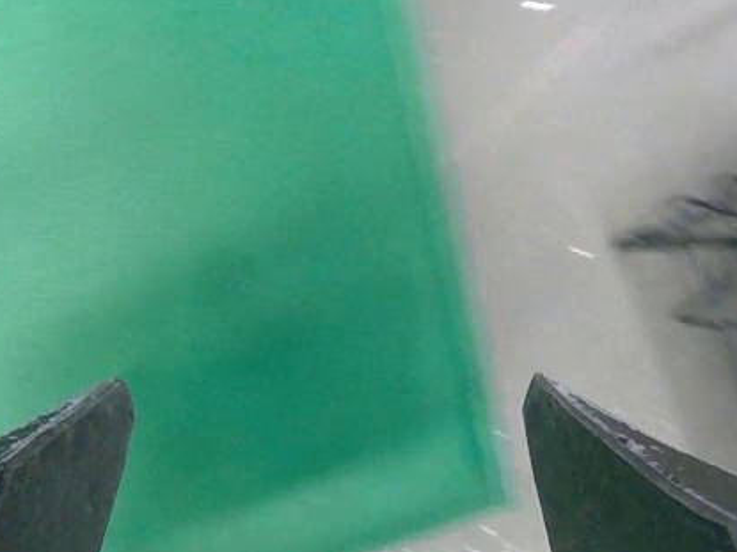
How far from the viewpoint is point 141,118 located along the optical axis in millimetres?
253

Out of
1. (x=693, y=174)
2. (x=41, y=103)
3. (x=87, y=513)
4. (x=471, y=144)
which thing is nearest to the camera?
(x=87, y=513)

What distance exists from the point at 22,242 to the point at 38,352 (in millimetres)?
39

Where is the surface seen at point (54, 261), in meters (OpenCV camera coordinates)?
(-0.112, -0.005, 0.244)

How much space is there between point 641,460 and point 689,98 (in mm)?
288

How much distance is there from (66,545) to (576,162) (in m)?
0.272

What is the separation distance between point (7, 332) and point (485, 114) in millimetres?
210

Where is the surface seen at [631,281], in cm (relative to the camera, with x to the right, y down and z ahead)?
(12.3, 0.3, 33.0)

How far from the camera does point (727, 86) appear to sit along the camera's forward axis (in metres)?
0.347

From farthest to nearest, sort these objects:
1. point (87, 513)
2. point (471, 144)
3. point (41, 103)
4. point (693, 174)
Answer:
1. point (693, 174)
2. point (471, 144)
3. point (41, 103)
4. point (87, 513)

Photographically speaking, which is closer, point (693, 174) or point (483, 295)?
point (483, 295)

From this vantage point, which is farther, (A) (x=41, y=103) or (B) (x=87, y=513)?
(A) (x=41, y=103)

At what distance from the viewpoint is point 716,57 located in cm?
34.5

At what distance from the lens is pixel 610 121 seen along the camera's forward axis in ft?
1.069

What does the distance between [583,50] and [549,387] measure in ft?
0.752

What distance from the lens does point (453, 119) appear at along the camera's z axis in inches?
11.87

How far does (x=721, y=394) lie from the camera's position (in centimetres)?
34.5

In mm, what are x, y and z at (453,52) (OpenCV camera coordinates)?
(36, -95, 302)

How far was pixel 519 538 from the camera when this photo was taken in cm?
31.2

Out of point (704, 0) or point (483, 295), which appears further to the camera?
point (704, 0)

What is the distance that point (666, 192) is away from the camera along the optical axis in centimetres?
33.6

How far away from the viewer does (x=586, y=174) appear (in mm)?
322

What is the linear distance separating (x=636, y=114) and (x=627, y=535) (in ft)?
0.893
